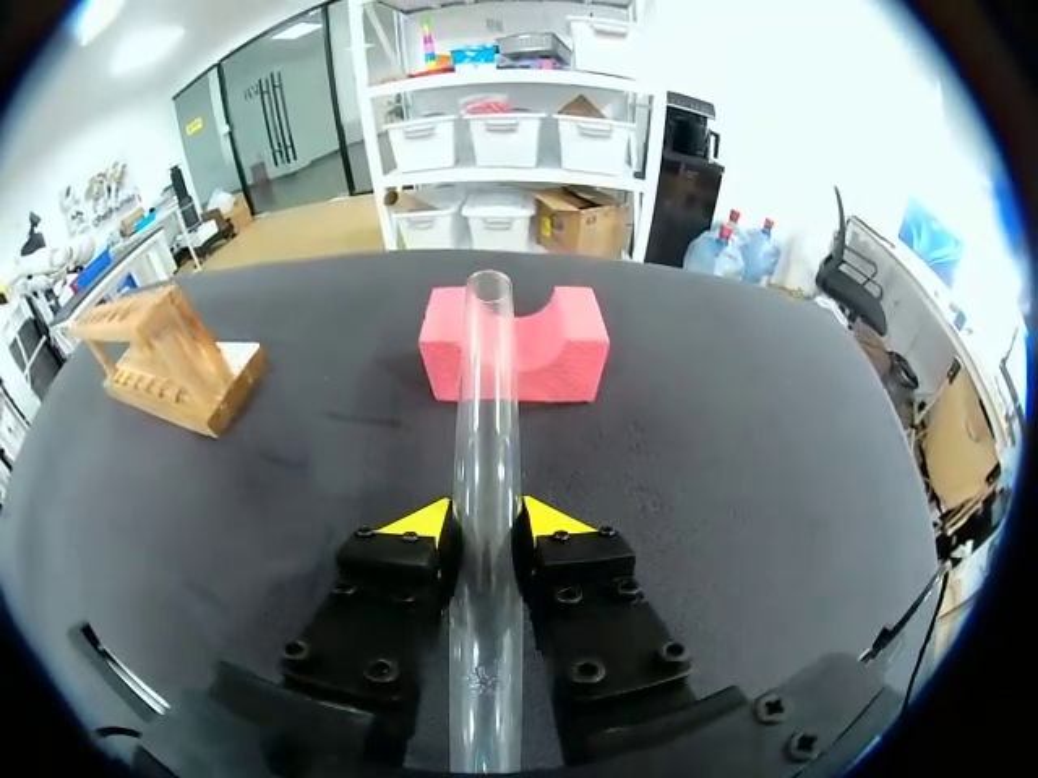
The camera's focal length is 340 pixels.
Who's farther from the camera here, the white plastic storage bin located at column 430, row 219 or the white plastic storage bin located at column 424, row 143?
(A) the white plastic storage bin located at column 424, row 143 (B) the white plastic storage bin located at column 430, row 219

(B) the white plastic storage bin located at column 430, row 219

